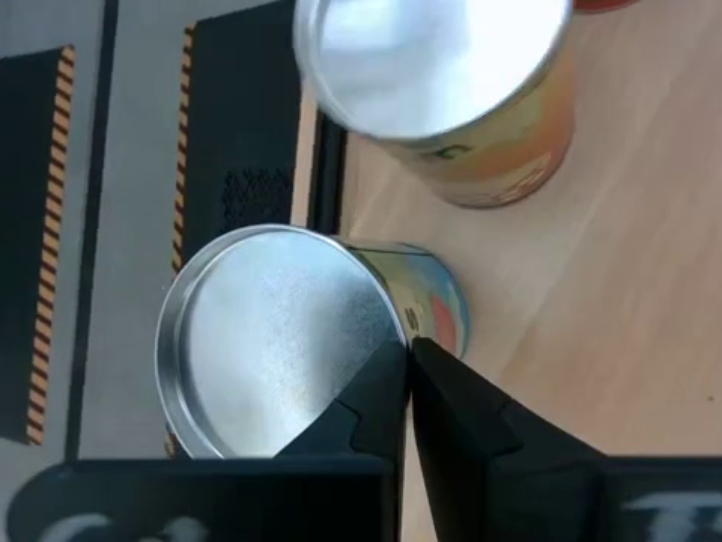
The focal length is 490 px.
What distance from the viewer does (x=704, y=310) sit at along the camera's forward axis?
0.563 ft

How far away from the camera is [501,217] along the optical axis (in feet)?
0.658

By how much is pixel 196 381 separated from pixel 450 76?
102 mm

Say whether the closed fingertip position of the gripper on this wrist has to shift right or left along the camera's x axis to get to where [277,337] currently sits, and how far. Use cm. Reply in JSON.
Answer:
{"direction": "left", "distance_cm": 3.2}

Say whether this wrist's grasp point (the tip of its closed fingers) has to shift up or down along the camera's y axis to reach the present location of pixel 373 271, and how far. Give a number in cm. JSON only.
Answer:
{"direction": "up", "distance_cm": 2.0}

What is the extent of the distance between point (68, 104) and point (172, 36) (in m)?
0.528

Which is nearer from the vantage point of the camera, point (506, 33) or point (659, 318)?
point (506, 33)

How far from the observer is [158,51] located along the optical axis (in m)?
1.632

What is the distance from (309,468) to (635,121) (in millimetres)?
196

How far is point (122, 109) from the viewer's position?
1.689m

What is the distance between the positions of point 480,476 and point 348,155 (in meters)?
0.188

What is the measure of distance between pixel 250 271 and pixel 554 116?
0.313ft

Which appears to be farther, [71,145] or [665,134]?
[71,145]

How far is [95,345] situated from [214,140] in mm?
844

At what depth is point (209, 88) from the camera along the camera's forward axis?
1.526 meters

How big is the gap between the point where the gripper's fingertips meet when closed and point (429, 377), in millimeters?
24

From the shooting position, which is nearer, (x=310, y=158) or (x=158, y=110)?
(x=310, y=158)

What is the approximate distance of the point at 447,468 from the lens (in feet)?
0.251

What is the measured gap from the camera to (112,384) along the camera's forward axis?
1.671 metres

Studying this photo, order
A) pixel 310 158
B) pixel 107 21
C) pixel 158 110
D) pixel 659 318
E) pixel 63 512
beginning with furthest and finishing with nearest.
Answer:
pixel 107 21
pixel 158 110
pixel 310 158
pixel 659 318
pixel 63 512

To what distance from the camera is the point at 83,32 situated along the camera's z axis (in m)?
1.798

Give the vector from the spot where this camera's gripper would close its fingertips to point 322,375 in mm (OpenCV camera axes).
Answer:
(-20, 6, 13)

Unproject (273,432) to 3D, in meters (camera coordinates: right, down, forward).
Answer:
(-0.023, 0.042, 0.126)

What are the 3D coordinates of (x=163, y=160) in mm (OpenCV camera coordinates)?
(-649, -363, 1598)

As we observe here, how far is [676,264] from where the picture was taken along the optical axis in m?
0.176

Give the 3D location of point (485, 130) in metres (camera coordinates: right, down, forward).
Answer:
(0.029, -0.033, 0.116)

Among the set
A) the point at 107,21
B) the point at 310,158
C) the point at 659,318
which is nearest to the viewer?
the point at 659,318
